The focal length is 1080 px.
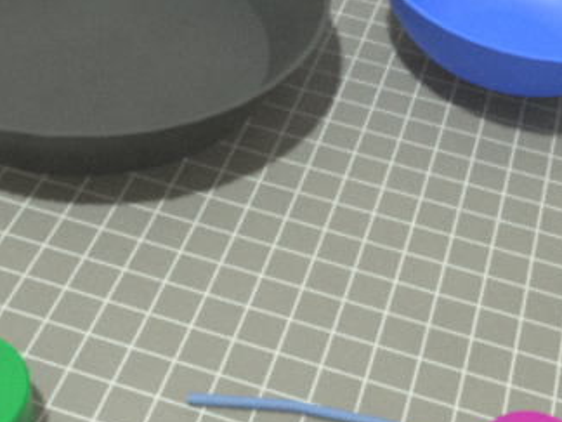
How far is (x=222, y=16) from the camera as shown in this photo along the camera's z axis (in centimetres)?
57.6

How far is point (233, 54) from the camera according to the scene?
0.553 metres

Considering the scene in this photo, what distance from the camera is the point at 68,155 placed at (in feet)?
1.507

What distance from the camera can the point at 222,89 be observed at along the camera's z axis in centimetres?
53.3

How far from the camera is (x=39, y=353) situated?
416mm

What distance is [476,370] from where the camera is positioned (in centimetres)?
43.1

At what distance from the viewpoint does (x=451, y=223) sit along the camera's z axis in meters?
0.488
